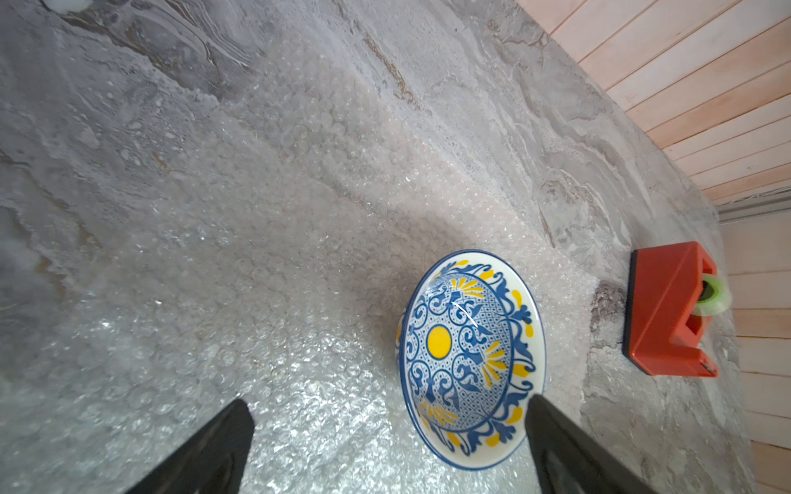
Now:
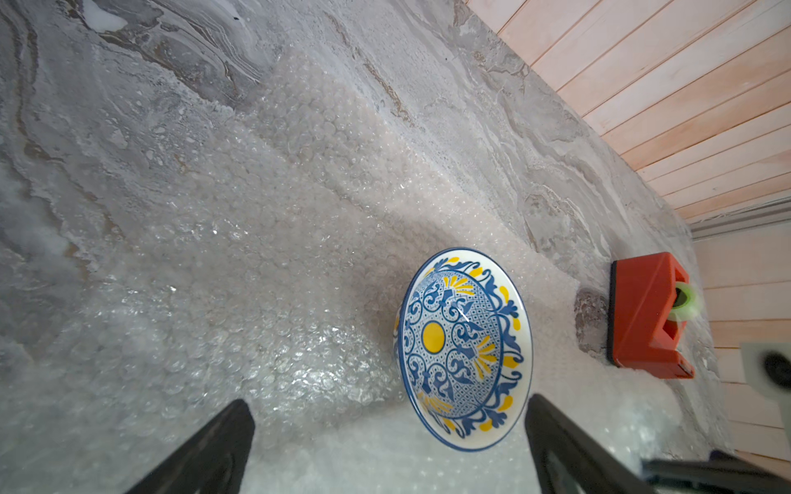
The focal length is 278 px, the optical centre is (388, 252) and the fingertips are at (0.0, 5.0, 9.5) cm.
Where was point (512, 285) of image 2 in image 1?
[526, 289]
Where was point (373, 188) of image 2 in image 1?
[374, 183]
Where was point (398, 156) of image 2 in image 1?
[403, 146]
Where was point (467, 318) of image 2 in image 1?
[476, 321]
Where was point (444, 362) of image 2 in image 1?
[450, 368]
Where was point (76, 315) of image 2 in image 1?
[52, 336]
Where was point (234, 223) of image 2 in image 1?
[222, 227]
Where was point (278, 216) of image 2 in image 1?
[270, 216]
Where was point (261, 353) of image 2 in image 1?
[256, 366]
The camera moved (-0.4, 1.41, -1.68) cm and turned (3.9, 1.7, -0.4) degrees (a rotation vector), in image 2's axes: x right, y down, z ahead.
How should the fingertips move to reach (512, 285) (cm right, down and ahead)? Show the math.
Match in image 1: (526, 289)
Lens distortion: small
Corrected for the turn = (526, 289) rotated by (-3.9, -1.7, 0.4) degrees = (517, 309)
Shift in y = 309 - 285 = 24 px
Pixels from centre = 309 - 252 = 57 px
Depth = (focal length * move down - pixels from centre * move ahead) / shift = (278 * 1.41 - 57 * (-1.68)) / 24 = (391.98 - (-95.76)) / 24 = 487.74 / 24 = 20.3 cm
Right of the camera = (x - centre x) * depth / focal length = (512 - 388) * 20.3 / 278 = 9.1 cm
Down from the camera = (y - centre y) * depth / focal length = (285 - 252) * 20.3 / 278 = 2.4 cm
From the fingertips = (right, down, depth) - fingertips = (9.1, 2.4, 20.3) - (0.0, 5.0, 9.5) = (9.1, -2.6, 10.8) cm
Between the fingers? no
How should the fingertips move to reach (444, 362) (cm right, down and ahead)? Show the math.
Match in image 1: (450, 368)
Lens distortion: small
Corrected for the turn = (450, 368) rotated by (-3.9, -1.7, 0.4) degrees = (442, 391)
Shift in y = 391 - 362 = 29 px
Pixels from centre = 391 - 252 = 139 px
Depth = (focal length * move down - pixels from centre * move ahead) / shift = (278 * 1.41 - 139 * (-1.68)) / 29 = (391.98 - (-233.52)) / 29 = 625.5 / 29 = 21.6 cm
Right of the camera ≈ 4.4 cm
Down from the camera ≈ 8.0 cm
From the fingertips = (right, down, depth) - fingertips = (4.4, 8.0, 21.6) - (0.0, 5.0, 9.5) = (4.4, 3.0, 12.1) cm
Between the fingers? no
